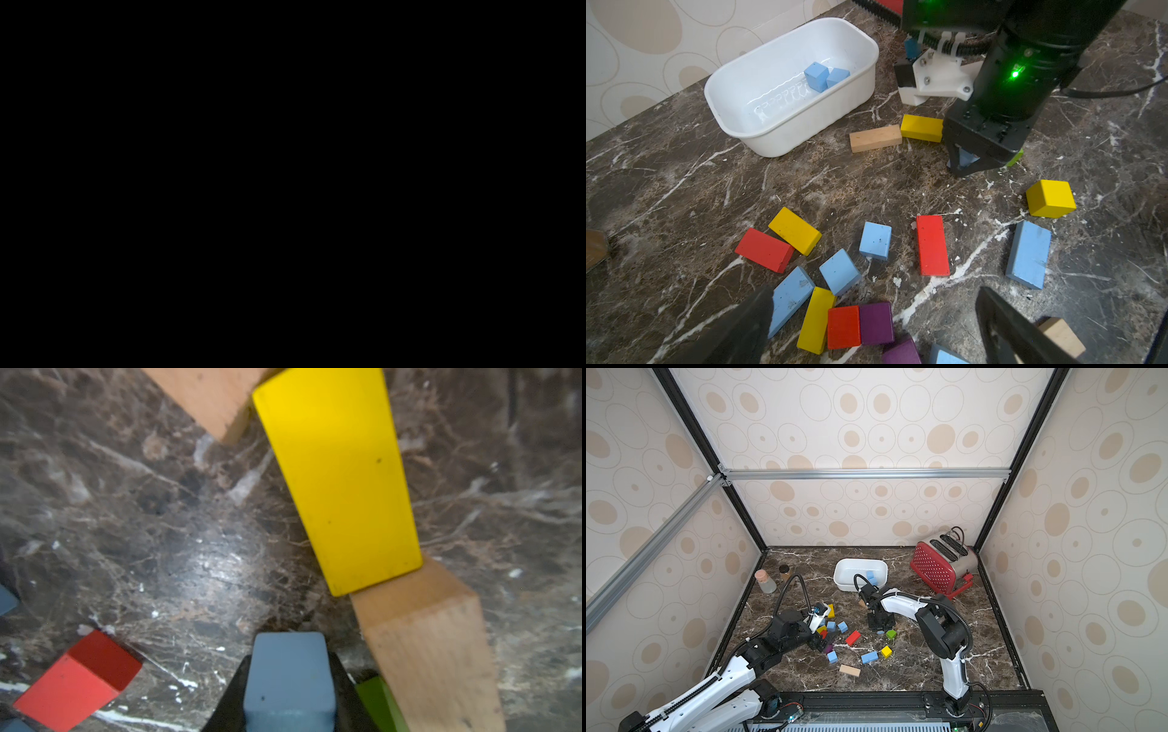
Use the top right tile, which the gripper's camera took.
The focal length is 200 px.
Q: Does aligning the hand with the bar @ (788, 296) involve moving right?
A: no
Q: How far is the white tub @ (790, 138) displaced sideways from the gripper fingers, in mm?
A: 119 to the left
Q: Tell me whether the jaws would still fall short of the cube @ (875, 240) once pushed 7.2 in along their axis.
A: no
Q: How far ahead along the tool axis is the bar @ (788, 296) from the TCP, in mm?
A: 75
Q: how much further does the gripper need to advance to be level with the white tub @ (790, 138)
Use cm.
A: 21.8
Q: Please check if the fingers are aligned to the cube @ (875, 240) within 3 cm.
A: no
